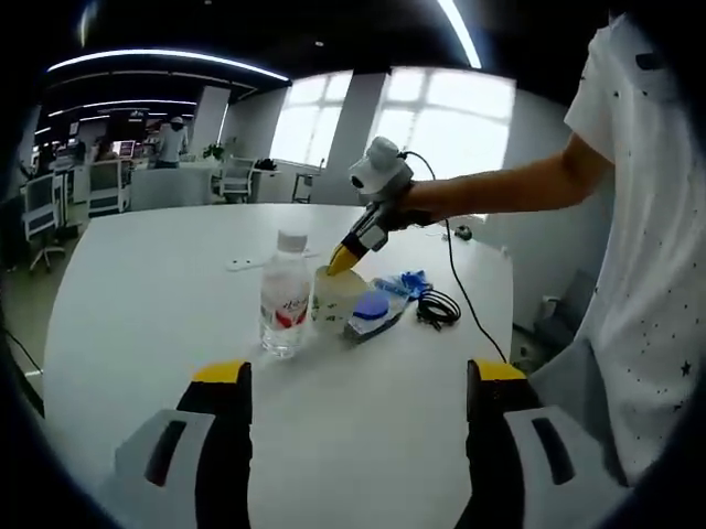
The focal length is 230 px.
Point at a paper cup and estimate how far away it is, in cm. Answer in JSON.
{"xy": [337, 292], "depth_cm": 29.2}
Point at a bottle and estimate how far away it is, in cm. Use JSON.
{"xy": [285, 291], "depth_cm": 24.4}
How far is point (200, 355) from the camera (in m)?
0.236
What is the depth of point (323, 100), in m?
3.196
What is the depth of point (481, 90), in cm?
185.2
